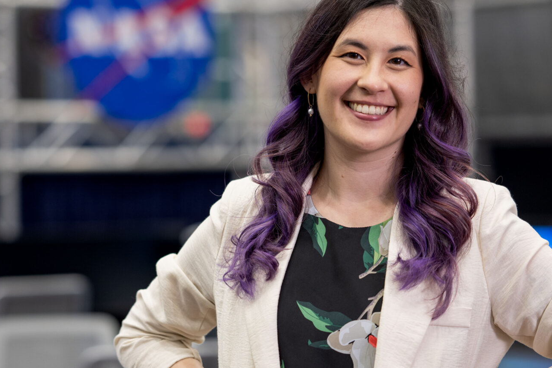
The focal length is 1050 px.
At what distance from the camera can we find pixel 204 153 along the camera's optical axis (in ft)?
32.5

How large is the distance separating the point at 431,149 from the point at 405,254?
158 mm

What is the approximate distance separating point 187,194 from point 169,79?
303 cm

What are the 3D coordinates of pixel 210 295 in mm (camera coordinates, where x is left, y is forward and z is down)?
(93, 1473, 157)

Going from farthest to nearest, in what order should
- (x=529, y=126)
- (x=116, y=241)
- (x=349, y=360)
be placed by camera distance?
(x=529, y=126) → (x=116, y=241) → (x=349, y=360)

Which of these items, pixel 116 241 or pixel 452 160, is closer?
pixel 452 160

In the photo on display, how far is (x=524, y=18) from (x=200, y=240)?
6.84m

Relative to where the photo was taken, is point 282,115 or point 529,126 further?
point 529,126

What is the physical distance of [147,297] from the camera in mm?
1497

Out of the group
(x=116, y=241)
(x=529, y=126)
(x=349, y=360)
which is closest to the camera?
(x=349, y=360)

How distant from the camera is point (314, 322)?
1321 mm

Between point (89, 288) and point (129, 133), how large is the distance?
13.3ft

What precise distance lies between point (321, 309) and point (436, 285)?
5.7 inches

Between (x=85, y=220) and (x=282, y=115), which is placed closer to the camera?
(x=282, y=115)

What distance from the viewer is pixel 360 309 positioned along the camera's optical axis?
132 centimetres

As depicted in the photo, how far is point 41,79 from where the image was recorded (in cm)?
1021

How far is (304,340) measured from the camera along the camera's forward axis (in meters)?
1.32

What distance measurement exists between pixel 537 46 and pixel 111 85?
3103 mm

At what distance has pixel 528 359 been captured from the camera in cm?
460

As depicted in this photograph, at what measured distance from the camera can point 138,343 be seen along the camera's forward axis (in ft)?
4.87

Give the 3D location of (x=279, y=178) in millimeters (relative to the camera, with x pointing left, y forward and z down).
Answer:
(-4, 1415, -7)

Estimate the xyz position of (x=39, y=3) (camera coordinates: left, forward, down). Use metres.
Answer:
(1.90, 8.35, -1.45)

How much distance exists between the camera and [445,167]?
138 centimetres
